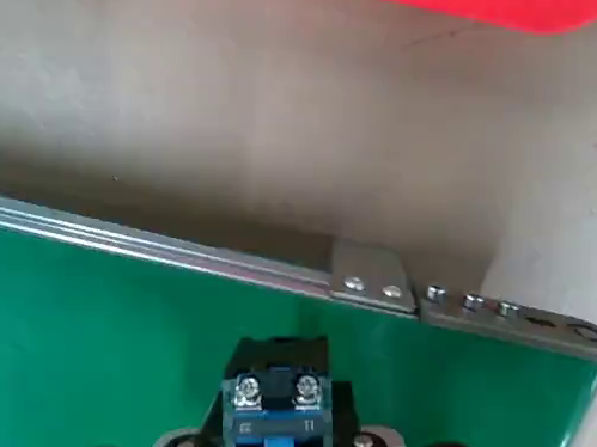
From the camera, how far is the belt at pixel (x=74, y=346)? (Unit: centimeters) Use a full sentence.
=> The range from the camera to the belt at pixel (x=74, y=346) is 18.9 centimeters.
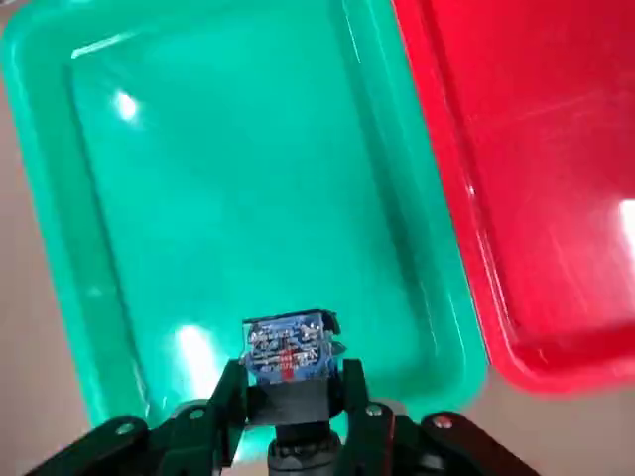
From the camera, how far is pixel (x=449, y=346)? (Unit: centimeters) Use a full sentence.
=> The range from the camera to pixel (x=449, y=346) is 24.7 centimeters.
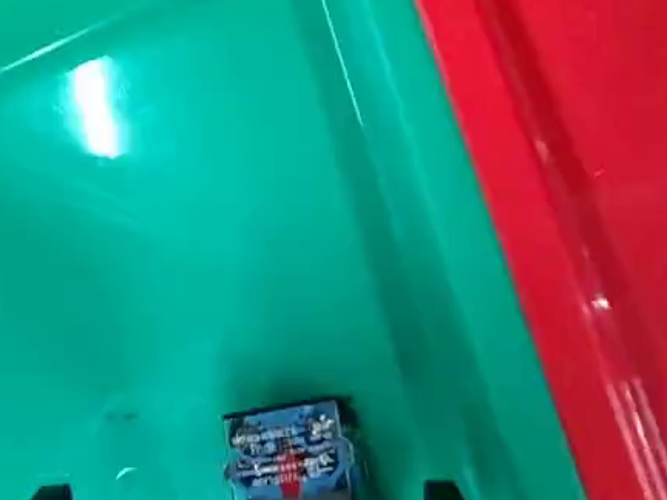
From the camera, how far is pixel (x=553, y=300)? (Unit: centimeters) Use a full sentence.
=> The range from the camera to pixel (x=553, y=300) is 15.2 centimeters.
